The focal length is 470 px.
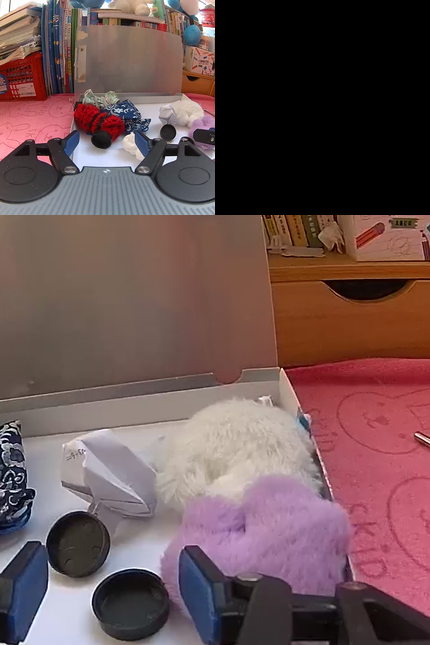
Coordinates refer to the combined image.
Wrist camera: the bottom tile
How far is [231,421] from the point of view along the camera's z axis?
0.24 metres

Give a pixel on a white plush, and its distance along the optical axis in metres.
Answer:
[232, 449], 0.234 metres

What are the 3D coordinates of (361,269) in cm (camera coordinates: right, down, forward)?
(11.8, -12.2, 34.3)

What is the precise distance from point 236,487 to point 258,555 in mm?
43

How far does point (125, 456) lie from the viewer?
0.24 metres

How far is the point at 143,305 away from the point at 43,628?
22.8 cm

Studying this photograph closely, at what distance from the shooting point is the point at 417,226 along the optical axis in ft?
1.08

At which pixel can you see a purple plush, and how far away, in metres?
(265, 538), 0.177 metres

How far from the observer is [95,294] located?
330 mm

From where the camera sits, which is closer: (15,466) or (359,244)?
(15,466)

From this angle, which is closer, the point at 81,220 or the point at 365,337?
the point at 81,220

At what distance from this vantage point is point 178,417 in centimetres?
33.2

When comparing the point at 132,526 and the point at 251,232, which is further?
the point at 251,232

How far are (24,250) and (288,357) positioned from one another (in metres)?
0.22

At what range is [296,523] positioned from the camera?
0.581 feet

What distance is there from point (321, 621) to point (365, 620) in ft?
0.04

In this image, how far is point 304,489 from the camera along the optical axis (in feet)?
0.63

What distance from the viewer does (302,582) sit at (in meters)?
0.17

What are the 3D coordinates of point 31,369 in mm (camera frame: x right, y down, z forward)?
(-140, -48, 344)
